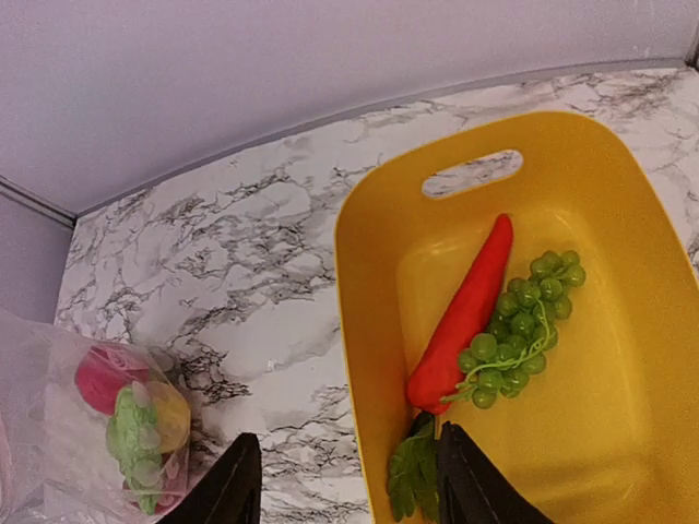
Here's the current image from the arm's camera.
Prompt: What's the depth of the spot at (267, 75) in this frame?
Response: Roughly 0.408 m.

Prompt: what is distance of the spot at (189, 242) to the camera
Response: Roughly 0.489 m.

Prompt: Report the point-to-point distance between the spot at (612, 394) and the spot at (263, 284).
Response: Roughly 0.359 m.

